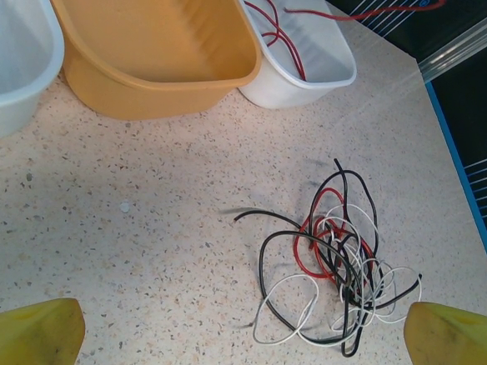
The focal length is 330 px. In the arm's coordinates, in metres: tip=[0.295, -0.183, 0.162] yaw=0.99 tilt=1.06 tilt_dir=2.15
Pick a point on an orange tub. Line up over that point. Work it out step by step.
Orange tub: pixel (144, 58)
Where the gripper would land: (106, 337)
Offset right in the image ~ -0.012 m, after correcting for the viewing angle (in raw pixels, the point is right of the landing spot)
Offset up in the image ~ 0.233 m
Image right, in the arm's axes = (cos(yaw), sin(yaw)) = (cos(0.99), sin(0.99)) = (0.549, 0.836)
Image up, in the arm's axes = (-sin(yaw), cos(yaw)) = (-0.836, 0.549)
Move = offset right * image right + offset up * image up = -0.012 * (0.549, 0.836) + 0.233 * (-0.836, 0.549) = (-0.201, 0.118) m
New position = tip + move = (0.295, -0.183) + (-0.201, 0.118) = (0.094, -0.065) m
Length of the move = sqrt((-0.201)**2 + 0.118**2) = 0.233 m
Lined up already (within 0.02 m)? 0.233 >= 0.02, so no
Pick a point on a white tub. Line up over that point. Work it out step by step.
White tub: pixel (17, 37)
Where the gripper would land: (106, 337)
Offset right in the image ~ -0.099 m
Offset up in the image ~ 0.186 m
Image right, in the arm's axes = (cos(yaw), sin(yaw)) = (cos(0.99), sin(0.99)) = (0.549, 0.836)
Image up, in the arm's axes = (-sin(yaw), cos(yaw)) = (-0.836, 0.549)
Move = offset right * image right + offset up * image up = -0.099 * (0.549, 0.836) + 0.186 * (-0.836, 0.549) = (-0.210, 0.019) m
New position = tip + move = (0.295, -0.183) + (-0.210, 0.019) = (0.085, -0.164) m
Length of the move = sqrt((-0.210)**2 + 0.019**2) = 0.211 m
Lined up already (within 0.02 m)? 0.211 >= 0.02, so no
